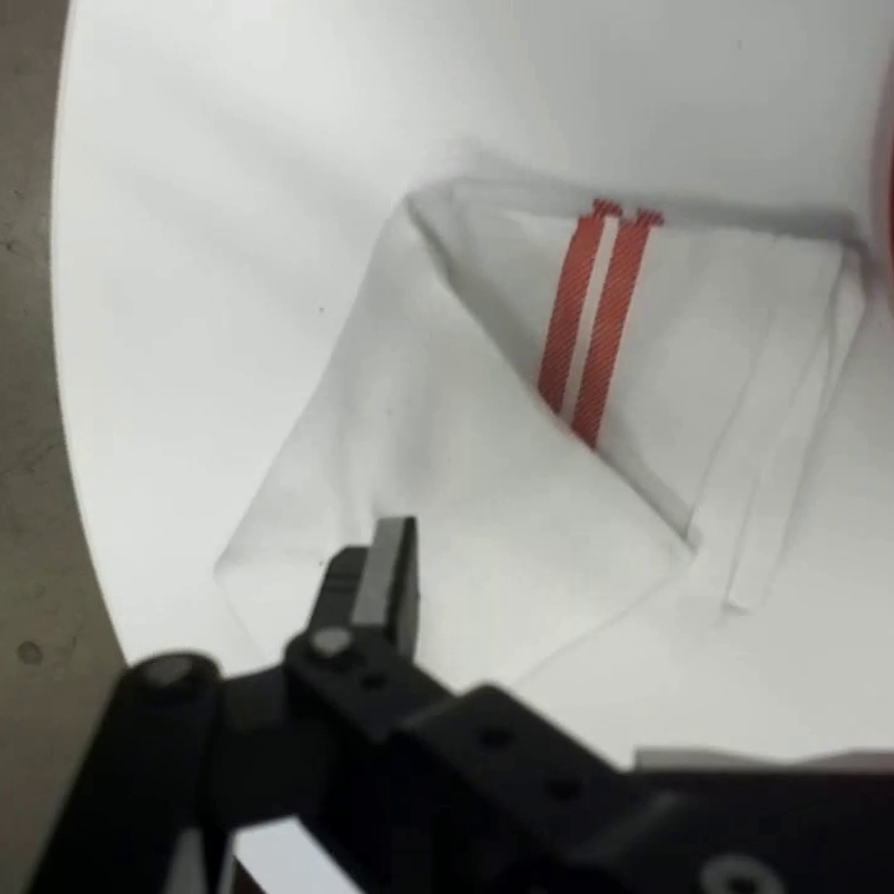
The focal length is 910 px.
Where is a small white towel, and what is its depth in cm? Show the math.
Position in the image: (570, 401)
Opposite edges: (314, 393), (792, 501)
Apparent size = sqrt((792 - 314)^2 + (501 - 393)^2) = 490 px
Actual size: about 17.1 cm
Distance from the camera = focal length * actual size / apparent size = 910 * 17.1 / 490 = 31.8 cm
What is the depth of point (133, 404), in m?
0.318
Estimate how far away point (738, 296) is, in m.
0.296
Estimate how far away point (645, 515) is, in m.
0.321
